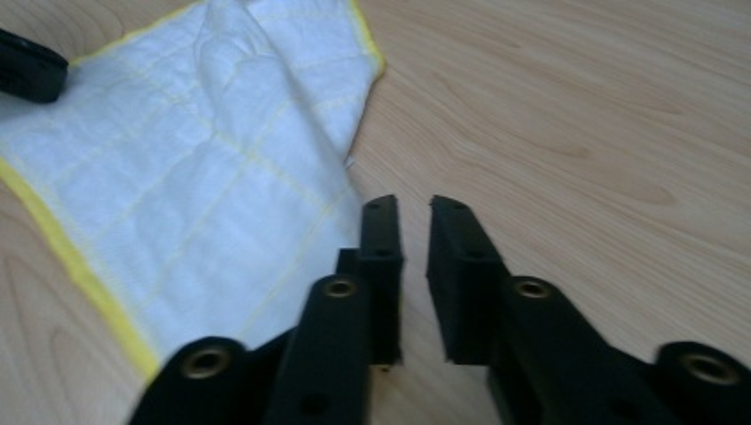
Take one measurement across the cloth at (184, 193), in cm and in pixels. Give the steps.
Physical span ~ 16.3 cm
Edge pixels: (59, 254), (364, 107)
Span in pixels = sqrt((364 - 59)**2 + (254 - 107)**2) = 339 px
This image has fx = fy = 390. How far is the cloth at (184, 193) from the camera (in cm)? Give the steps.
Distance from the camera = focal length * physical span / span in pixels = 390 * 16.3 / 339 = 18.8 cm
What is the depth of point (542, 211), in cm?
17.7
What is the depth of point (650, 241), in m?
0.167
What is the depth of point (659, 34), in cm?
25.2
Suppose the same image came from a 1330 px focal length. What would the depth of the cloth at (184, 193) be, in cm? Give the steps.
Distance from the camera = focal length * physical span / span in pixels = 1330 * 16.3 / 339 = 63.9 cm
